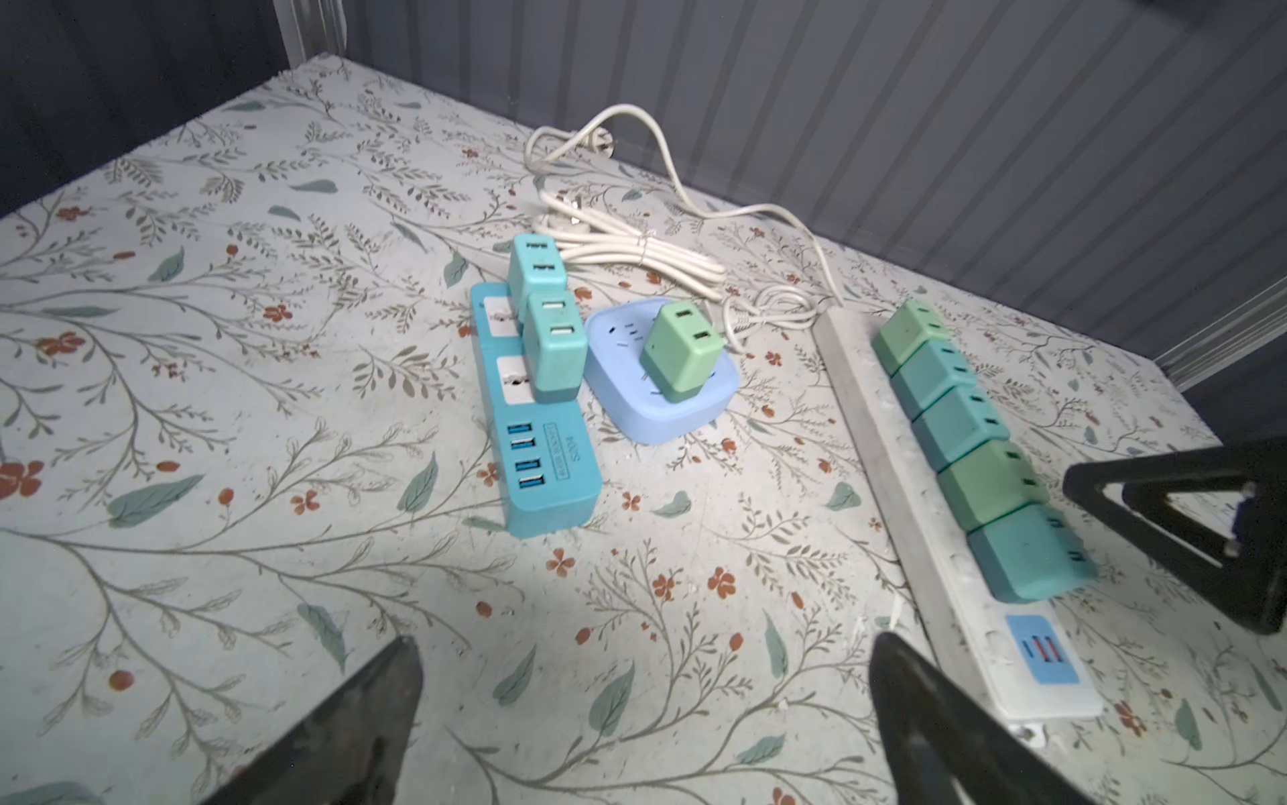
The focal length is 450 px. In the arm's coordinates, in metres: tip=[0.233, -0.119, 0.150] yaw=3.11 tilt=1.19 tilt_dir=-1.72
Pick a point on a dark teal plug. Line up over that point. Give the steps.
Dark teal plug: at (1027, 557)
Going straight down, the gripper lands at: (549, 745)
Offset right in the image ≈ 0.252 m
Offset up in the image ≈ 0.081 m
Image right, in the arm's axes = (cos(yaw), sin(yaw)) = (cos(3.11), sin(3.11)) = (-1.000, 0.032)
Image up, in the arm's axes = (-sin(yaw), cos(yaw)) = (-0.032, -1.000)
Move = offset right × image right + offset up × image up = 0.252 × (-1.000, 0.032) + 0.081 × (-0.032, -1.000) = (-0.255, -0.073) m
New position = tip + move = (0.233, -0.119) + (-0.255, -0.073) = (-0.022, -0.192) m
Length of the move = √((-0.255)² + (-0.073)²) = 0.265 m
Lined up already (within 0.02 m)? 0.265 ≥ 0.02, so no
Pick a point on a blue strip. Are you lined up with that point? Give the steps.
Blue strip: at (543, 473)
Going straight down, the gripper lands at: (549, 745)
Offset right in the image ≈ -0.021 m
Offset up in the image ≈ 0.105 m
Image right, in the arm's axes = (cos(yaw), sin(yaw)) = (cos(3.11), sin(3.11)) = (-1.000, 0.032)
Image up, in the arm's axes = (-sin(yaw), cos(yaw)) = (-0.032, -1.000)
Move = offset right × image right + offset up × image up = -0.021 × (-1.000, 0.032) + 0.105 × (-0.032, -1.000) = (0.018, -0.106) m
New position = tip + move = (0.233, -0.119) + (0.018, -0.106) = (0.251, -0.225) m
Length of the move = √(0.018² + (-0.106)²) = 0.108 m
Lined up (within 0.02 m)? 0.108 ≥ 0.02, so no
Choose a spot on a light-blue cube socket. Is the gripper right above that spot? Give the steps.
Light-blue cube socket: at (662, 418)
Going straight down, the gripper lands at: (549, 745)
Offset right in the image ≈ 0.046 m
Offset up in the image ≈ 0.155 m
Image right, in the arm's axes = (cos(yaw), sin(yaw)) = (cos(3.11), sin(3.11)) = (-1.000, 0.032)
Image up, in the arm's axes = (-sin(yaw), cos(yaw)) = (-0.032, -1.000)
Move = offset right × image right + offset up × image up = 0.046 × (-1.000, 0.032) + 0.155 × (-0.032, -1.000) = (-0.051, -0.154) m
New position = tip + move = (0.233, -0.119) + (-0.051, -0.154) = (0.182, -0.273) m
Length of the move = √((-0.051)² + (-0.154)²) = 0.162 m
Lined up (within 0.02 m)? 0.162 ≥ 0.02, so no
